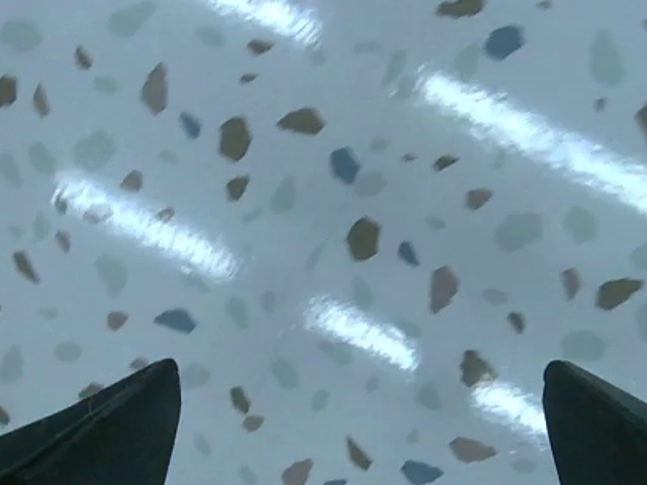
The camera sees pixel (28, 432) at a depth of 0.10m.
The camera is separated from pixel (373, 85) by 0.27m.
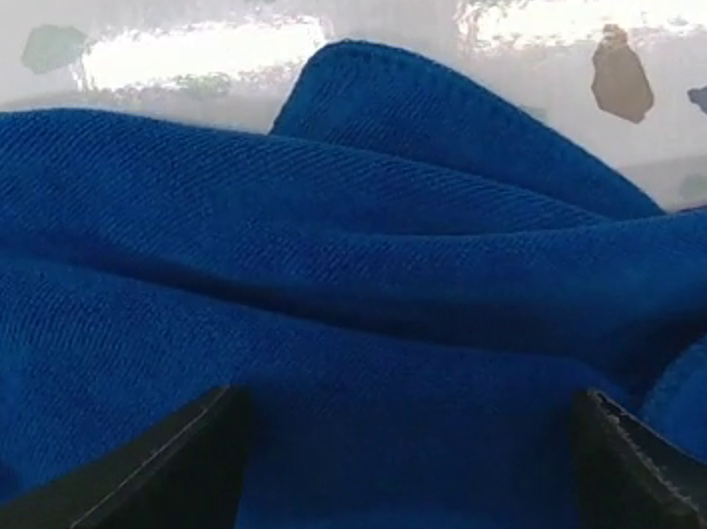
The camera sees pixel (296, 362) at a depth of 0.15m.
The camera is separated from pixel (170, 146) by 0.16m.
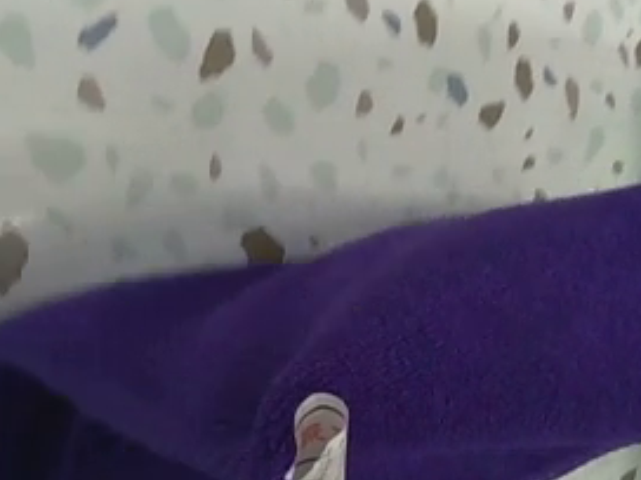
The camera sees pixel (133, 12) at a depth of 0.31m.
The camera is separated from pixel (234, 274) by 0.32m.
